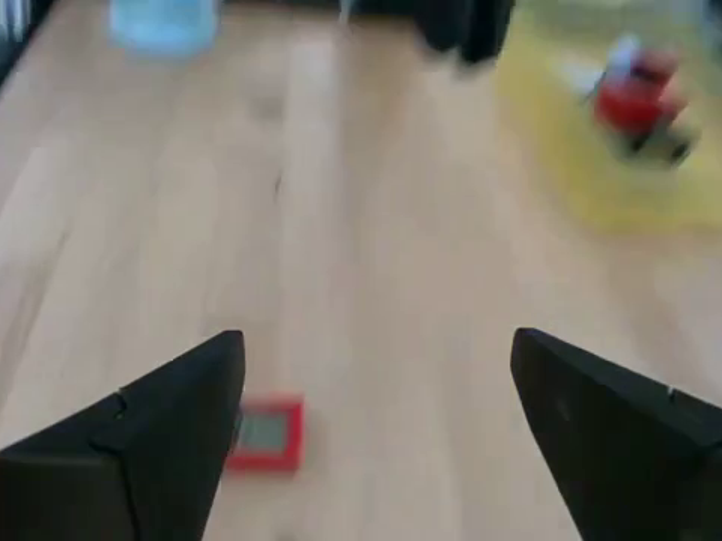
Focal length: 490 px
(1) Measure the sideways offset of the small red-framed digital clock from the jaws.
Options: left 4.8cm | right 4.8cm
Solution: left 4.8cm
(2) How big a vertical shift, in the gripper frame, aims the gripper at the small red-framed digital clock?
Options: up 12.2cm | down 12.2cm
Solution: down 12.2cm
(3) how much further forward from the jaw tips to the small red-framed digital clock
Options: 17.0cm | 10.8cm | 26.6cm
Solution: 10.8cm
